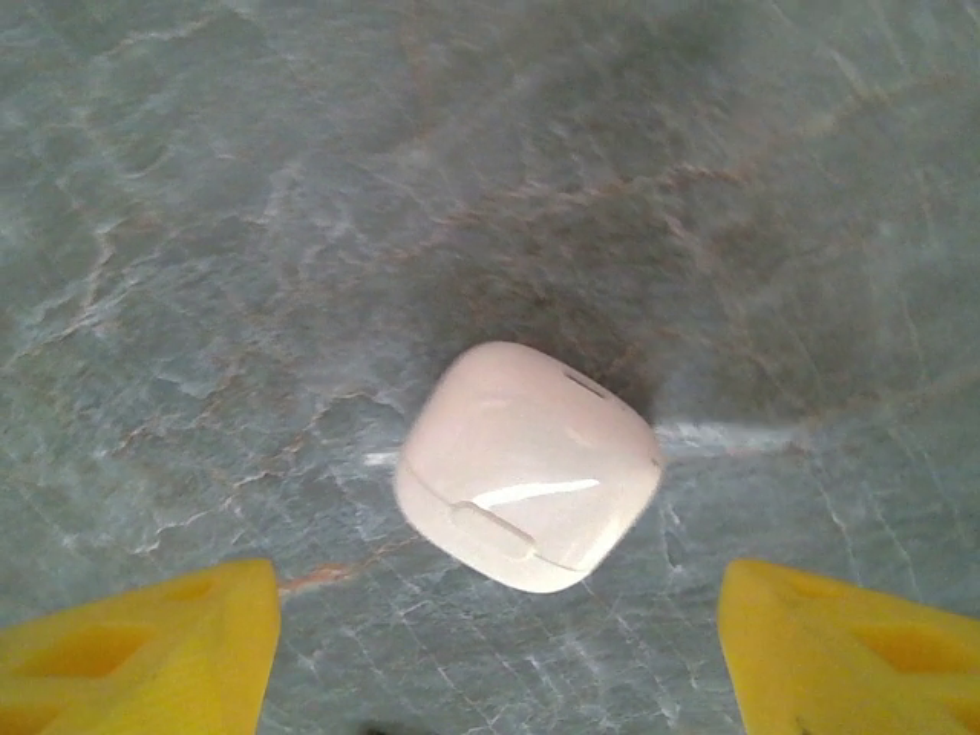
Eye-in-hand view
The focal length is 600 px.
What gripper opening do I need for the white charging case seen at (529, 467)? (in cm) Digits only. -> 4.4
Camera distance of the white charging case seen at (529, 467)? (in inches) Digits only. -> 4.2
